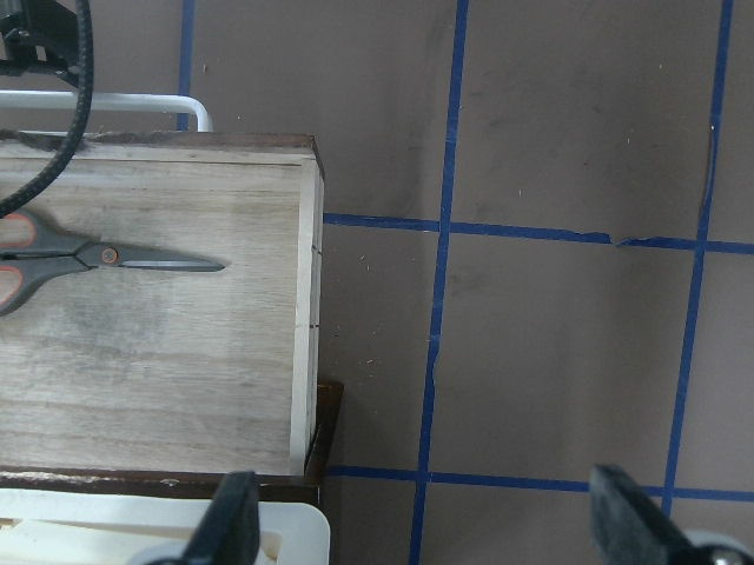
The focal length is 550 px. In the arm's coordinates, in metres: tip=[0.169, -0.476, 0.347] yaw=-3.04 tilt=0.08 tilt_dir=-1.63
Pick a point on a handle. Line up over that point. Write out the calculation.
Handle: at (32, 271)
Spot straight below the gripper: (391, 337)
Gap right in the image ≈ -0.255 m
Gap up in the image ≈ 0.067 m
Image right, in the arm's axes = (cos(yaw), sin(yaw)) = (cos(-3.04), sin(-3.04)) = (-0.995, -0.101)
Image up, in the arm's axes = (-sin(yaw), cos(yaw)) = (0.101, -0.995)
Move = gap right × image right + gap up × image up = -0.255 × (-0.995, -0.101) + 0.067 × (0.101, -0.995) = (0.260, -0.041) m
Goal = tip + move = (0.169, -0.476) + (0.260, -0.041) = (0.429, -0.517) m
Distance to move = √(0.260² + (-0.041)²) = 0.263 m
Lined up before the move (within 0.02 m)? 0.263 ≥ 0.02, so no
